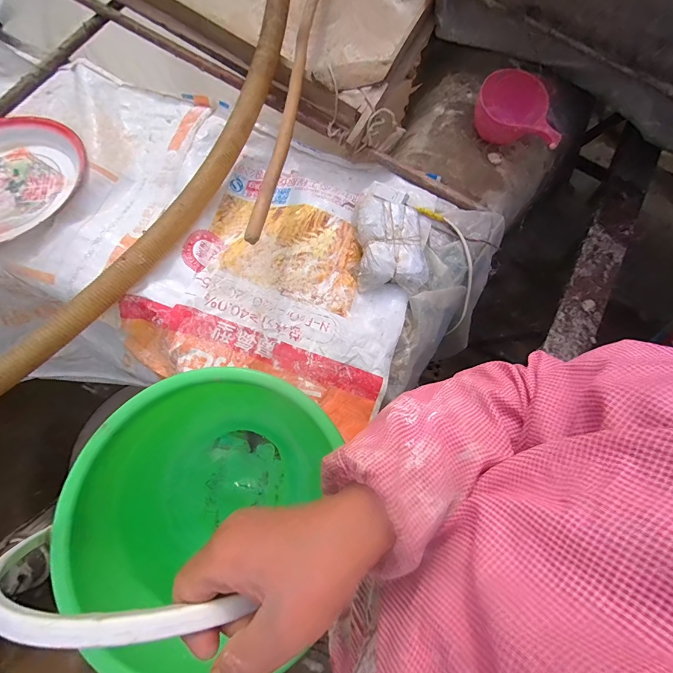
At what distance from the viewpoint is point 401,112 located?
3.525 ft

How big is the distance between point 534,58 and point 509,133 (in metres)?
0.267

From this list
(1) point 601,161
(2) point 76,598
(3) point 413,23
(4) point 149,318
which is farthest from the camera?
(1) point 601,161

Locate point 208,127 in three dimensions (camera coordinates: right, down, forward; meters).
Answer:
(-0.312, -0.508, 0.835)

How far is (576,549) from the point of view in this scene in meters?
0.158

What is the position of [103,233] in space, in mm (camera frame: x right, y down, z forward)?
(-496, -219, 728)

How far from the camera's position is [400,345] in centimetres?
73.2

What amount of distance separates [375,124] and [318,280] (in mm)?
428

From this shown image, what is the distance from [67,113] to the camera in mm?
839

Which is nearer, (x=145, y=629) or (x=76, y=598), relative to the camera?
(x=145, y=629)

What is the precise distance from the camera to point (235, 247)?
2.362 feet

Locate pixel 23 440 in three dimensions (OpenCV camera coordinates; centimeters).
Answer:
(-112.1, 37.4, 122.6)

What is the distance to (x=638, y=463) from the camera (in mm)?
160

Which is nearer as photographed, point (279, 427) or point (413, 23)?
point (279, 427)

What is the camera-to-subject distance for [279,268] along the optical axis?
0.731 m

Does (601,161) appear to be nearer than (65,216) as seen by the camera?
No

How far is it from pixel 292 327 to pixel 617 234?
1070mm

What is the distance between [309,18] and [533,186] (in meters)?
0.738

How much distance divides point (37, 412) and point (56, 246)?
92.0 cm

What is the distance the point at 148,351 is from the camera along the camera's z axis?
28.83 inches

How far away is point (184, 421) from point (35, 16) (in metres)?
2.426

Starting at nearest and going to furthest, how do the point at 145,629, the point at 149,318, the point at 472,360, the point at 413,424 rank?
the point at 145,629 < the point at 413,424 < the point at 149,318 < the point at 472,360

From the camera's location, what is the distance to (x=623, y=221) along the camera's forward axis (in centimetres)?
105.9
